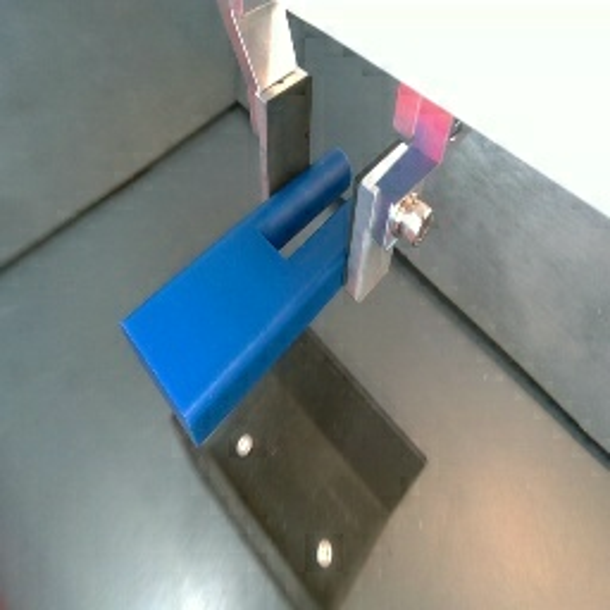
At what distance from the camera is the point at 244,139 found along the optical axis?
0.408 meters

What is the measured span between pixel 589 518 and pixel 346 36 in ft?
1.051

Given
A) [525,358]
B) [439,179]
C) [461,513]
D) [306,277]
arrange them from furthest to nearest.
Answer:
[439,179], [525,358], [461,513], [306,277]

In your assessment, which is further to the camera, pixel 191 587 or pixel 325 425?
pixel 325 425

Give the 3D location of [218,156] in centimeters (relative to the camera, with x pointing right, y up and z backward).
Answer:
(-8.5, 12.0, -39.4)

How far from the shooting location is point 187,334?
0.112m

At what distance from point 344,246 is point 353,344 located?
0.615 feet

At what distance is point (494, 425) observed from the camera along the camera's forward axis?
11.66 inches

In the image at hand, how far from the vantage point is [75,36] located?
0.324m

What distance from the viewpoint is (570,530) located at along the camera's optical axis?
268 millimetres

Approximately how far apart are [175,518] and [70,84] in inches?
11.41

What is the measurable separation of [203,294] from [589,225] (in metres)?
0.309

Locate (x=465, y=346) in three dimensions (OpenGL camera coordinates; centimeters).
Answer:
(14.6, -2.6, -32.4)

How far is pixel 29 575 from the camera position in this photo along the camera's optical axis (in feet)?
0.758

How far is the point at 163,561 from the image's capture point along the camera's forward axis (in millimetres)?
240

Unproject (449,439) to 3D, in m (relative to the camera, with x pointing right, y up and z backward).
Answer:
(0.117, -0.077, -0.289)

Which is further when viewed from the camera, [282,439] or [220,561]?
[282,439]

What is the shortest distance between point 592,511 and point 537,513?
0.141 ft

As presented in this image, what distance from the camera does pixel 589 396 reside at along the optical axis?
11.44 inches

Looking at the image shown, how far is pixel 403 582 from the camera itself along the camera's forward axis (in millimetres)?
246

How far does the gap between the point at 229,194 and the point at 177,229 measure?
0.059 m

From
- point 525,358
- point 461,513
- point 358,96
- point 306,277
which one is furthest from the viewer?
point 358,96

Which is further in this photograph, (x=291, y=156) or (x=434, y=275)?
(x=434, y=275)
